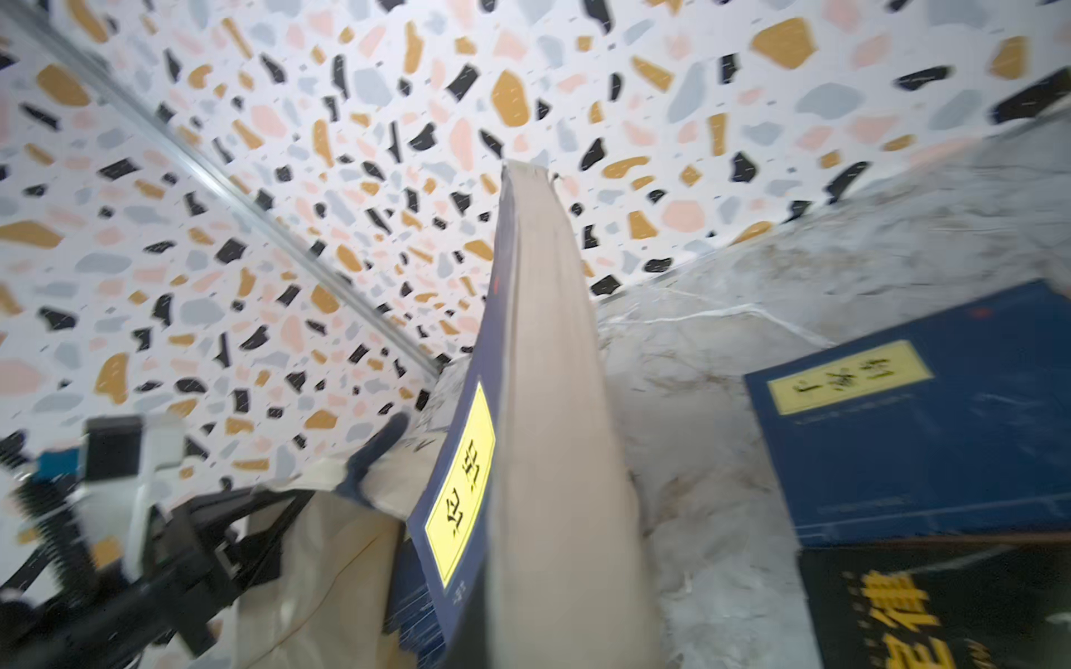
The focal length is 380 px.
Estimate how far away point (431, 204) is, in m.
0.668
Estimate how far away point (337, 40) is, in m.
0.527
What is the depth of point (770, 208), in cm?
51.4
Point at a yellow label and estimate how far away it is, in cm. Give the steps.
Position in the image: (887, 368)
Edge pixels: (844, 358), (855, 397)
Span in the image = sqrt((855 - 844)^2 + (397 - 358)^2) = 41 px
True span ≈ 2.9 cm
Depth = focal length * true span / span in the image = 380 * 2.9 / 41 = 26.9 cm
